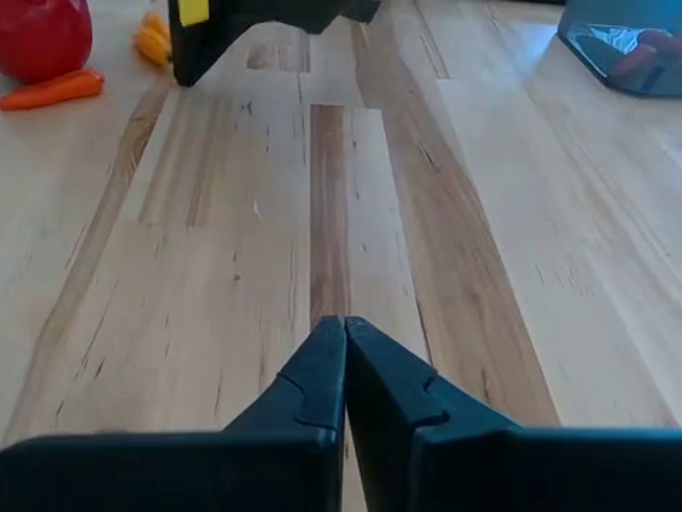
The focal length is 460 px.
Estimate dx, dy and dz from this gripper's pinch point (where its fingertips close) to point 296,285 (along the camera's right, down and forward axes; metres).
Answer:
(-0.021, -0.007, 0.080)

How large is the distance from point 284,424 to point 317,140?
0.724 feet

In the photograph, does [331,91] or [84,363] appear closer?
[84,363]

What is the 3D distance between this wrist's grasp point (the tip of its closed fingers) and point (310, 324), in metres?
0.070

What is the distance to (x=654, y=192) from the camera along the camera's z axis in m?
0.269

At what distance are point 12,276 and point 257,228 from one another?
0.101 metres

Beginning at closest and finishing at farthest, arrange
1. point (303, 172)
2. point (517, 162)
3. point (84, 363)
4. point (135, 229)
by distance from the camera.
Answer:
point (84, 363) < point (135, 229) < point (303, 172) < point (517, 162)

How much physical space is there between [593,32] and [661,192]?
0.173 meters

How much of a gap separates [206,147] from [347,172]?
7.7 cm

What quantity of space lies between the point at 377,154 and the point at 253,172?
0.233 feet

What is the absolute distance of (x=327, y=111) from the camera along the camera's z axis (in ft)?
0.931

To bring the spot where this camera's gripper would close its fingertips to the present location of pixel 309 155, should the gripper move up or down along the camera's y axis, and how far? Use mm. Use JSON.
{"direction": "up", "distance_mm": 73}

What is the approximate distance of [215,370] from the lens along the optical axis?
0.522 feet

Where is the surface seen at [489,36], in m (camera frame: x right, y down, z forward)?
(0.124, -0.185, 0.397)

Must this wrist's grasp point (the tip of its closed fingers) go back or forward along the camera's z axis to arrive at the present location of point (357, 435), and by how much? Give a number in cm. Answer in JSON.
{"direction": "back", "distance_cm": 2.0}

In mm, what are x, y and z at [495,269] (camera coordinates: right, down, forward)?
(68, 6, 212)

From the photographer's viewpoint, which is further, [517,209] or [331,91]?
[331,91]

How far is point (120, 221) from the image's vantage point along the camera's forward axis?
0.655ft

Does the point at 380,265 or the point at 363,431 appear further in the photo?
the point at 380,265

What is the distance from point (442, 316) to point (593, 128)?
20.1 cm

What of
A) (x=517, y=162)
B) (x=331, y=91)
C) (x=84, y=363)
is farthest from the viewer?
(x=331, y=91)

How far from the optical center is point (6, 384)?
144 mm

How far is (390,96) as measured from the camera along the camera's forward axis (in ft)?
1.002

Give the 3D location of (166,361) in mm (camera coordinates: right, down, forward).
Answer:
(-62, 37, 158)

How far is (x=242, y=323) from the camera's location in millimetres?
174

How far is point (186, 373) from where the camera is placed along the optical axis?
15.7cm

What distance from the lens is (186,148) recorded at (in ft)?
0.790
